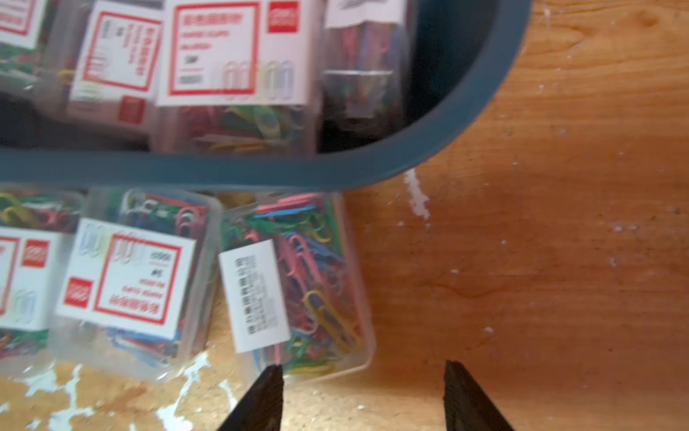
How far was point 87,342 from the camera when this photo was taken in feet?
0.40

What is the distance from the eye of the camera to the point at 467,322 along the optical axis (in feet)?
0.42

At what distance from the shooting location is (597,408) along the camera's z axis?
0.389 feet

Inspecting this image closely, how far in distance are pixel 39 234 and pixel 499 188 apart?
196 millimetres

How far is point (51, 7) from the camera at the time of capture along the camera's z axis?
13.4cm

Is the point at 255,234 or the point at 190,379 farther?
the point at 190,379

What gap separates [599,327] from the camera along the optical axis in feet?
0.40

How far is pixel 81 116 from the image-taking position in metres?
0.13

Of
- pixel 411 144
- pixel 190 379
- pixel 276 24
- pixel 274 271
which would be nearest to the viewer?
pixel 411 144

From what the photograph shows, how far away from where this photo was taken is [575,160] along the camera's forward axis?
0.425 feet

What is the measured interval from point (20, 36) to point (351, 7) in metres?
0.14

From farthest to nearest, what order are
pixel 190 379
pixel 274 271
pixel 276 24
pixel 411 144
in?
pixel 190 379 > pixel 274 271 > pixel 276 24 > pixel 411 144

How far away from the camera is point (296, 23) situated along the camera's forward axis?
93 mm

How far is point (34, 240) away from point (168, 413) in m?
0.09

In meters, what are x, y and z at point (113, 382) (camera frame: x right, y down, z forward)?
(-0.106, 0.072, 0.146)

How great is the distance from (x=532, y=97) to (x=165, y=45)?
15.2cm

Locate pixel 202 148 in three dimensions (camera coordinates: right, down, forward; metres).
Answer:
(-0.047, -0.021, 0.103)

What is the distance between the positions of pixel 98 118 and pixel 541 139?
0.19 meters

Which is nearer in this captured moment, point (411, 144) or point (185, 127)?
point (411, 144)

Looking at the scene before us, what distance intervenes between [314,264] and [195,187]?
56mm

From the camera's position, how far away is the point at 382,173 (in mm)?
66

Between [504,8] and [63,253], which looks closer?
[504,8]

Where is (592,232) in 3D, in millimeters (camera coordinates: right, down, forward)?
(112, 7, 125)
